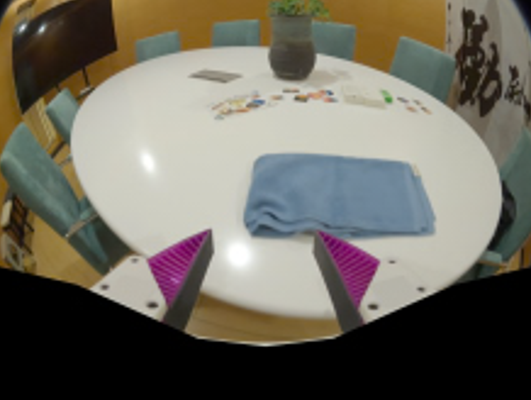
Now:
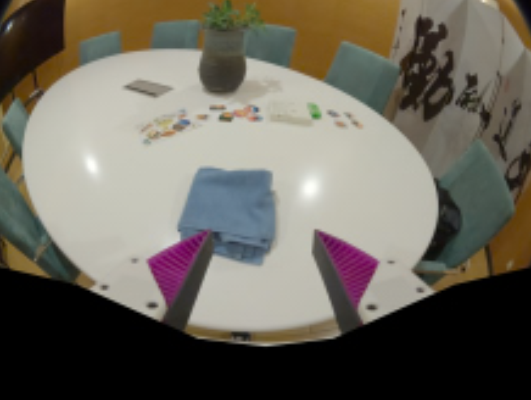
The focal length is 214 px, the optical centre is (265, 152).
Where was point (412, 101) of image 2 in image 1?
[469, 96]
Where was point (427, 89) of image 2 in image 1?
[480, 82]
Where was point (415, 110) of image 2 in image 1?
[472, 106]
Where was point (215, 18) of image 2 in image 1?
[283, 4]
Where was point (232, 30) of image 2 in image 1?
[300, 16]
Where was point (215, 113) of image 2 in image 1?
[289, 95]
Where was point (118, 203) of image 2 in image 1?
[186, 171]
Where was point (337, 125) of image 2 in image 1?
[408, 110]
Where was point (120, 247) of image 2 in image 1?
[183, 215]
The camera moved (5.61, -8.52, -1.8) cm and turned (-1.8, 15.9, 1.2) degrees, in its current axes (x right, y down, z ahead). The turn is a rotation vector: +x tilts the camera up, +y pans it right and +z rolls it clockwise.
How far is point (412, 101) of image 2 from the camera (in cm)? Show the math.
In image 1: (469, 96)
Lens distortion: too large to triangulate
Depth by eye: about 125.1 cm
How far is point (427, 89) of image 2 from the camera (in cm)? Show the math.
In image 1: (480, 82)
Lens distortion: too large to triangulate
Depth by eye: about 115.4 cm
